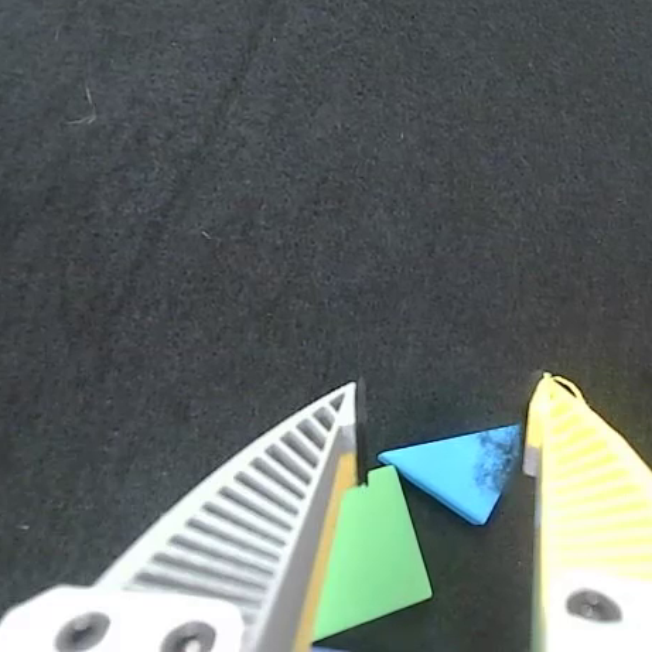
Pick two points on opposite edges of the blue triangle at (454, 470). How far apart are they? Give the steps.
Actual size ≈ 2.3 cm
Endpoints: (448, 437), (465, 520)
Size in pixels = √((465 - 448)² + (520 - 437)²) = 85 px
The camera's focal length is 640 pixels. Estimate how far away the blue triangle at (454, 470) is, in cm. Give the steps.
Distance from the camera = focal length · actual size / size in pixels = 640 · 2.3 / 85 = 17.3 cm
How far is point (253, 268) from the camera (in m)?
0.194
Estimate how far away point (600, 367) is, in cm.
20.7
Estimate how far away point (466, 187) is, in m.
0.220
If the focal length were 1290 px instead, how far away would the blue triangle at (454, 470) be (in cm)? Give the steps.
Distance from the camera = focal length · actual size / size in pixels = 1290 · 2.3 / 85 = 34.9 cm
